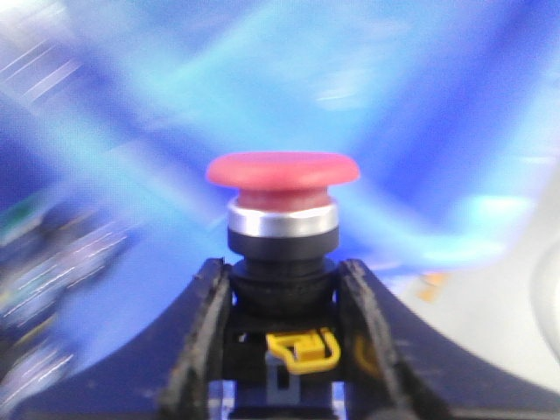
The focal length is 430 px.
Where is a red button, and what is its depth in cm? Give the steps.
Pixel: (275, 181)
Edge pixels: (213, 182), (345, 182)
Span in the image = 345 - 213 = 132 px
Physical span ~ 3.3 cm
Distance from the camera = focal length * physical span / span in the image = 430 * 3.3 / 132 = 10.8 cm
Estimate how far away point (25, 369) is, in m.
0.280
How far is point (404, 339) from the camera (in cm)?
7.7
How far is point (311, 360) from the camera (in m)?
0.067
